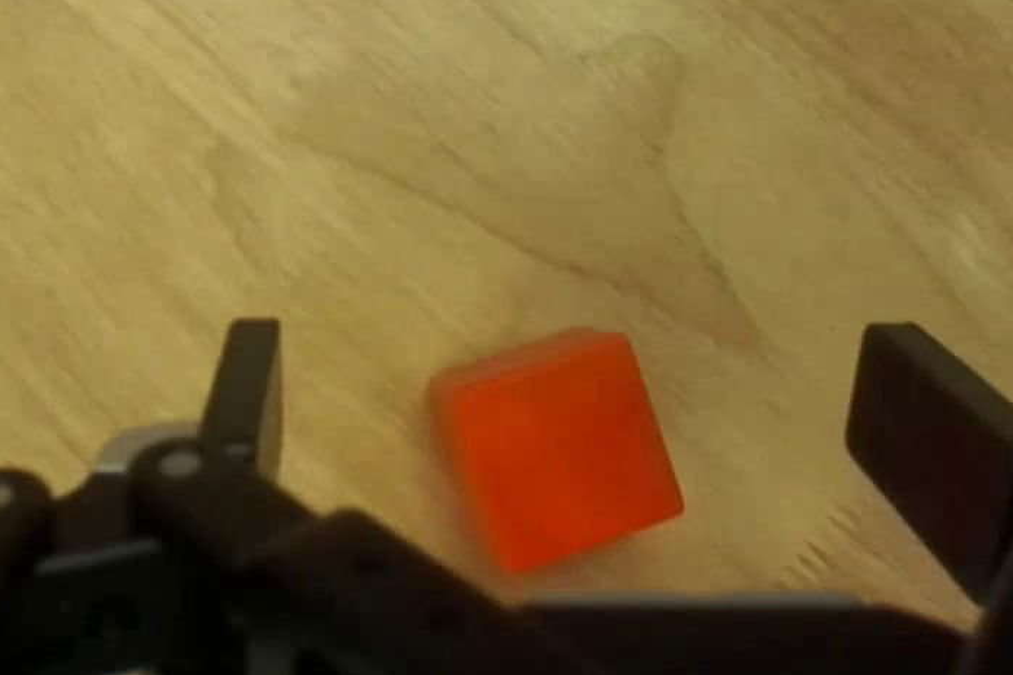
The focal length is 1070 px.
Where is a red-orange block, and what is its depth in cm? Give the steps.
Location: (544, 407)
Endpoints: (461, 479), (653, 415)
Span in pixels = sqrt((653 - 461)^2 + (479 - 415)^2) = 202 px
Actual span ≈ 3.4 cm
Depth = focal length * actual span / span in pixels = 1070 * 3.4 / 202 = 18.0 cm
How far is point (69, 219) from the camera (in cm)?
20.3
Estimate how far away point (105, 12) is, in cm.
20.5
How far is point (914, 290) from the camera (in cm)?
21.3
